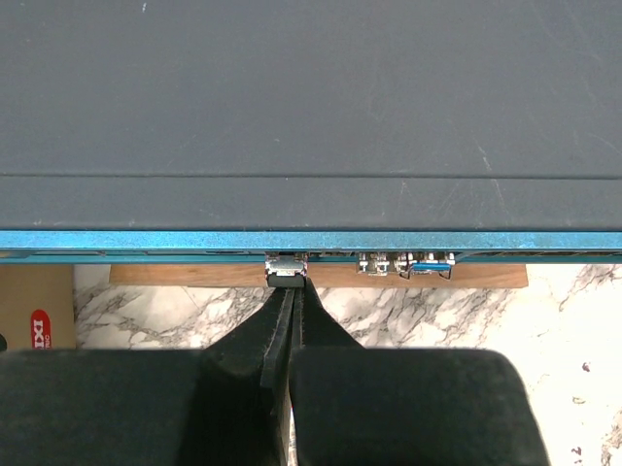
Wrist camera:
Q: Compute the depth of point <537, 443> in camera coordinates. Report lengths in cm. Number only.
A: 3.1
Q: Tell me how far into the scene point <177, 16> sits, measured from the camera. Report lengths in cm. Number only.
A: 11.7
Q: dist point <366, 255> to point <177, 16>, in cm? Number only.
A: 9.4
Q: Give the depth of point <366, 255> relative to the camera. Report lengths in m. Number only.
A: 0.116
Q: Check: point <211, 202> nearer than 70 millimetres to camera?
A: no
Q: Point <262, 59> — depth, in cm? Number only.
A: 11.5
